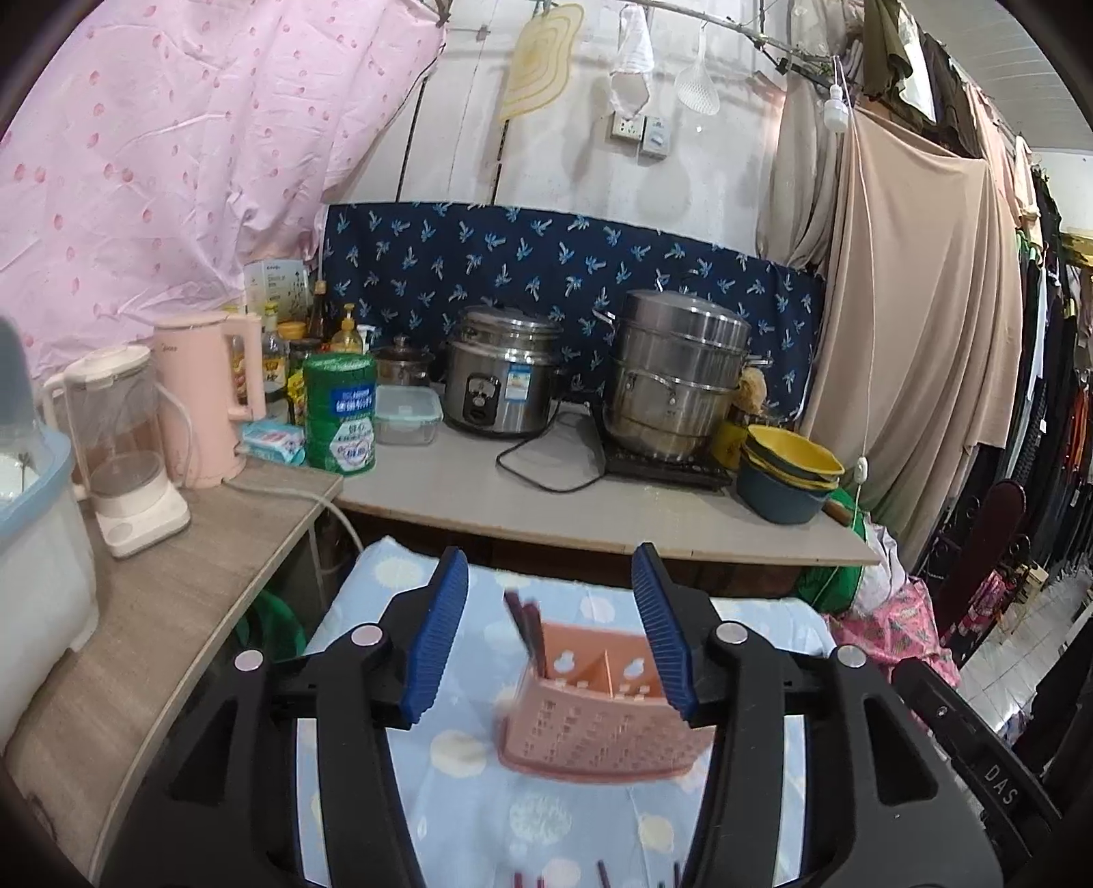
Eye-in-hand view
- Euclidean distance the pink utensil basket at column 602, row 711 to the steel steamer pot at column 677, row 376: 626 mm
- true distance the blue patterned cloth at column 465, row 786 to the rice cooker at column 503, row 373: 709 mm
- which farther the blue patterned cloth vs the steel steamer pot: the steel steamer pot
- the rice cooker width estimate: 233 mm
